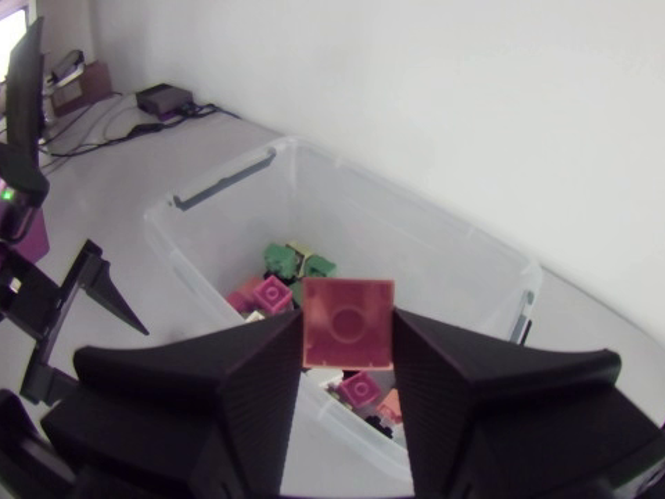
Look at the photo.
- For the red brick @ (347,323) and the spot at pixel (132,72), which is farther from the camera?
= spot at pixel (132,72)
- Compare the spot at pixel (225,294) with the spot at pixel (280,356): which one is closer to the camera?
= spot at pixel (280,356)
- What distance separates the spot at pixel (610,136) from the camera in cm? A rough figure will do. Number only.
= 28
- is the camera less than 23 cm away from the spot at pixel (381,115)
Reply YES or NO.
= NO
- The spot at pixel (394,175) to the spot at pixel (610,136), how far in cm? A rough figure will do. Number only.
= 39
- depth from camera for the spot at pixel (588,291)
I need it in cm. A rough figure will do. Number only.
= 41
